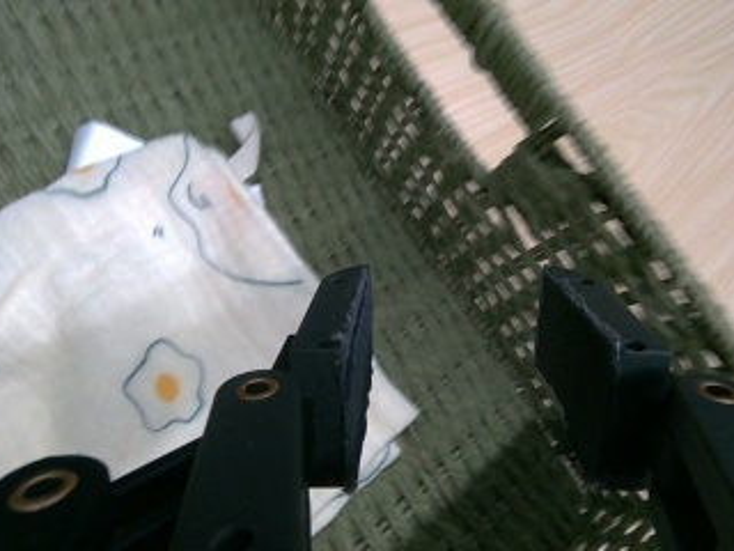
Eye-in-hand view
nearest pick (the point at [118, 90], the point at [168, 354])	point at [168, 354]
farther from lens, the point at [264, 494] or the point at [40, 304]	point at [40, 304]
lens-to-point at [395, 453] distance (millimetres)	204
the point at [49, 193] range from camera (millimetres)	187
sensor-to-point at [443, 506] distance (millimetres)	207
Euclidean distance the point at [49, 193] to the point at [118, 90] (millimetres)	64
